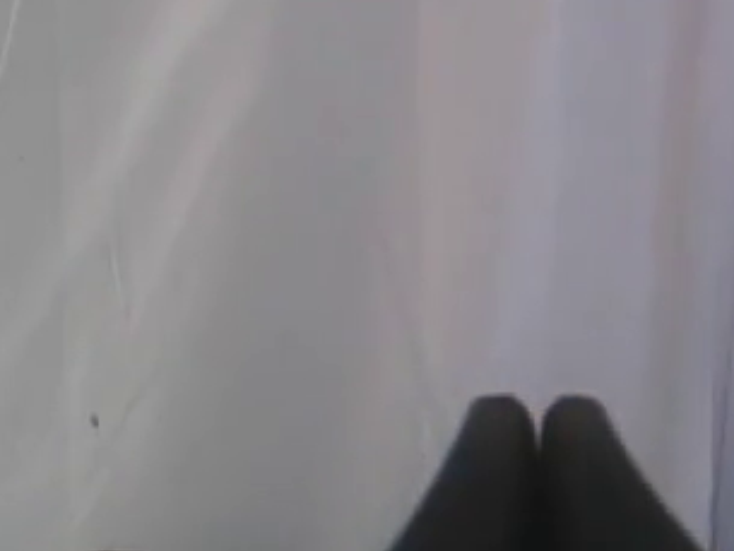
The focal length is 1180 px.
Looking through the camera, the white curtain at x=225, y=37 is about 718 millimetres away.
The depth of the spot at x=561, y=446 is 105 millimetres.
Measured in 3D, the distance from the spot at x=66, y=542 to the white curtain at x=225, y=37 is 359 millimetres.
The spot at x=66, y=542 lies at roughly 838 millimetres from the camera.
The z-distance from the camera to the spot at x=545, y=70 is 713 millimetres.
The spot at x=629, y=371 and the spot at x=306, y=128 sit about 264 millimetres from each other.
